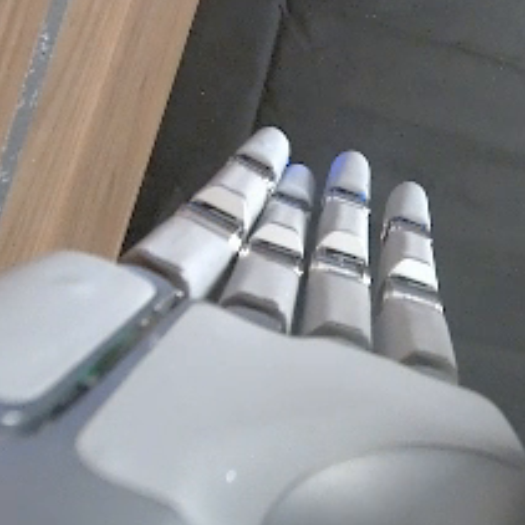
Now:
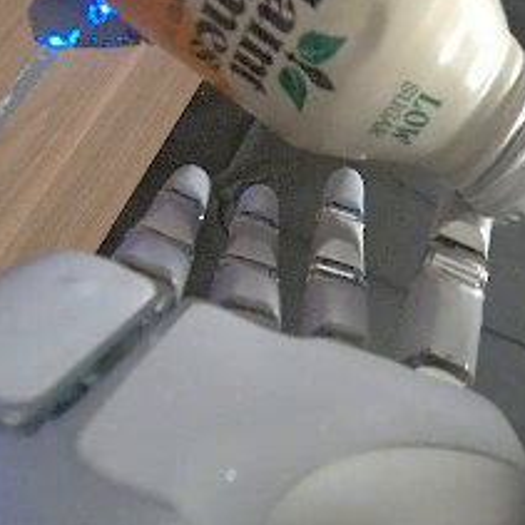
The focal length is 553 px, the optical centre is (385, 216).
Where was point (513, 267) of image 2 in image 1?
out of view
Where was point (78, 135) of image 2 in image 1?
out of view
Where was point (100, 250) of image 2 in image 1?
out of view
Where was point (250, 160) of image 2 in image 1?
out of view
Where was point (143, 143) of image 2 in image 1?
out of view
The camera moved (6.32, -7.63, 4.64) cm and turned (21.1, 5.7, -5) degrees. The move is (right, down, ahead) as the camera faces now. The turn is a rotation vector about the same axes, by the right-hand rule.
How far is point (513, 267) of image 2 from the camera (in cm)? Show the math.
Match in image 1: out of view, so can't triangulate
Depth ≈ 67.2 cm
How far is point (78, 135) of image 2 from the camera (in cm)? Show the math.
Match in image 1: out of view, so can't triangulate
Depth ≈ 38.9 cm
